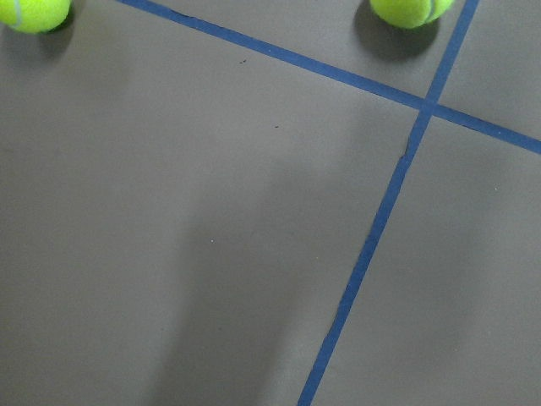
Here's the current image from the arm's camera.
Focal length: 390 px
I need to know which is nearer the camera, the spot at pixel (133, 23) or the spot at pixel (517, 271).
spot at pixel (517, 271)
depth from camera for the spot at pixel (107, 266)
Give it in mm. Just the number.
342
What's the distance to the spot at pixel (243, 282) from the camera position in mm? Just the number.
327
